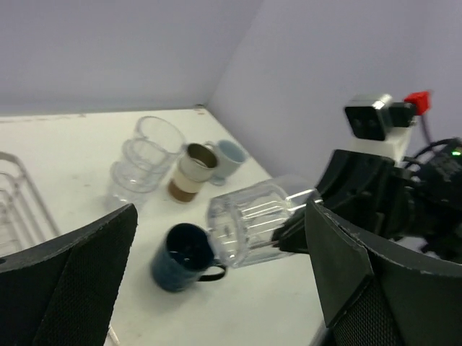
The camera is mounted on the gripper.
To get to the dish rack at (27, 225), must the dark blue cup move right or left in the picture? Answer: left
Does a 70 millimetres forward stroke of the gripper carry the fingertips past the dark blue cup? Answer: No.
